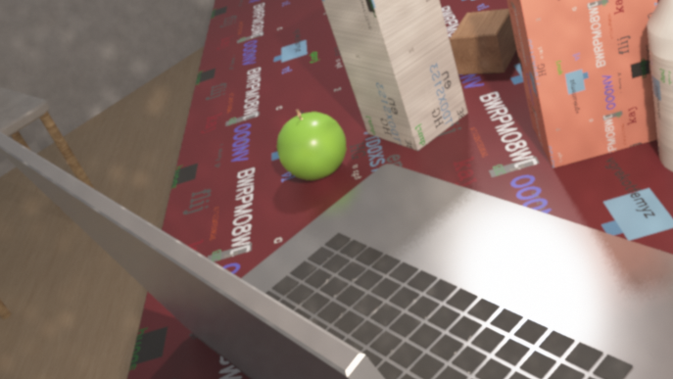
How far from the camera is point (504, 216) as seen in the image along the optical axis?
56.2cm

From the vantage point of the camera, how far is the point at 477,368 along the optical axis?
453mm

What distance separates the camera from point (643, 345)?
1.404 ft

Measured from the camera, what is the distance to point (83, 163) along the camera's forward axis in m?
2.798

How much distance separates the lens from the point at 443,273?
0.532 meters

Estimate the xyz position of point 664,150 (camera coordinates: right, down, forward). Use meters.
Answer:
(0.249, -0.030, 0.558)

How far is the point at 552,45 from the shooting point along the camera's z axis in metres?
0.551

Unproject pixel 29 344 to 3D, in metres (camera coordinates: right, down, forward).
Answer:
(-0.796, 0.402, 1.970)

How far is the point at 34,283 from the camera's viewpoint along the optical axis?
2209 mm

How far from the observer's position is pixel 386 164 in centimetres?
69.8

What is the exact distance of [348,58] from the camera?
0.700 metres

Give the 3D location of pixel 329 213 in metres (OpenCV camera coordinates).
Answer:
(-0.006, 0.021, 0.639)

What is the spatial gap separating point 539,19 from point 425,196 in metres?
0.168

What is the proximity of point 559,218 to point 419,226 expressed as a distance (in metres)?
0.108
